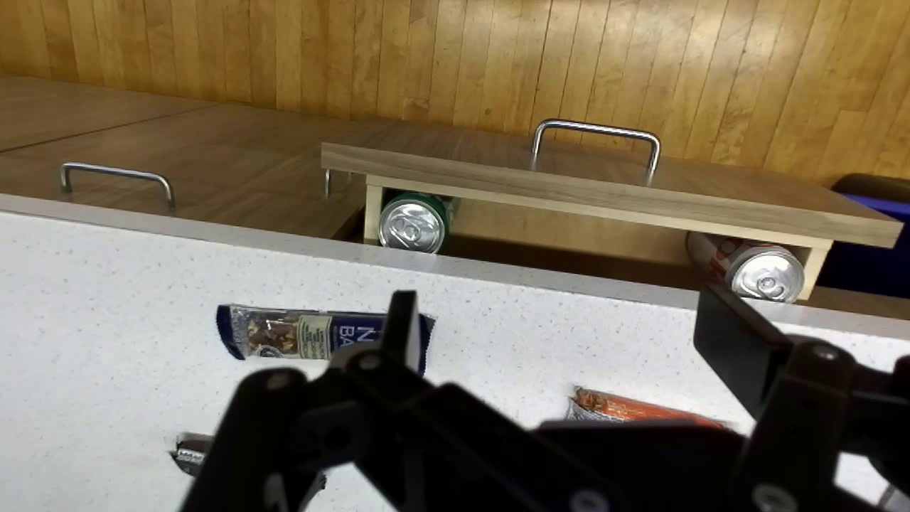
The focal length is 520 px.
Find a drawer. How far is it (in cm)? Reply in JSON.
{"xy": [569, 189], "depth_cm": 38.9}
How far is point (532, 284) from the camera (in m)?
0.371
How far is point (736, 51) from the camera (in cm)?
107.4
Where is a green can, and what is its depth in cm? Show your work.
Location: (412, 227)
Edges: (379, 216), (449, 226)
Span in pixels = √((449 - 379)² + (226 - 216)²) = 71 px
Real span ≈ 5.6 cm
Distance = focal length × real span / span in pixels = 520 × 5.6 / 71 = 41.0 cm
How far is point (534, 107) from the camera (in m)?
1.144
